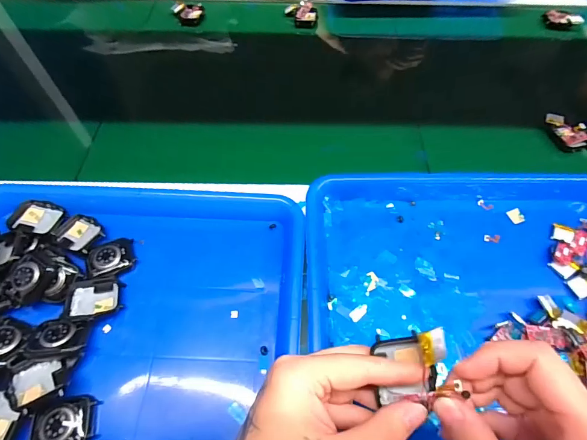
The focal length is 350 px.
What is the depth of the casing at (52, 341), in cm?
29.0
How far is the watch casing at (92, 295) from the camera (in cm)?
31.4
